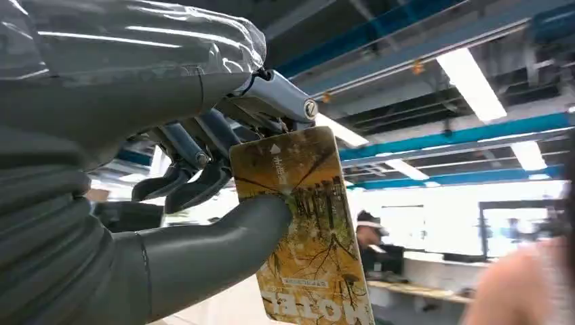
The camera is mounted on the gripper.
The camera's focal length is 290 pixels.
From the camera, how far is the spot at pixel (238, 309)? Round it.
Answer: That's 0.44 meters.
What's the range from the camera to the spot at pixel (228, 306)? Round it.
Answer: Looks like 0.44 meters.
